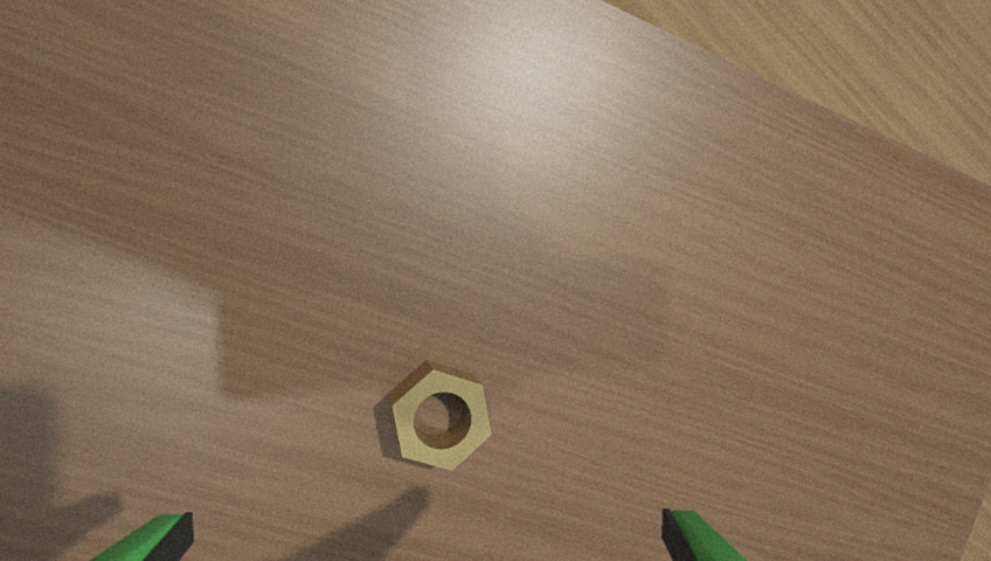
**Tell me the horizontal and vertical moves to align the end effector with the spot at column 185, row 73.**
8.6 centimetres to the left and 10.7 centimetres up should do it.

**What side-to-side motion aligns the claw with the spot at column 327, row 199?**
Looks like 4.3 centimetres to the left.

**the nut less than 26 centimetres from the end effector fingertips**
yes

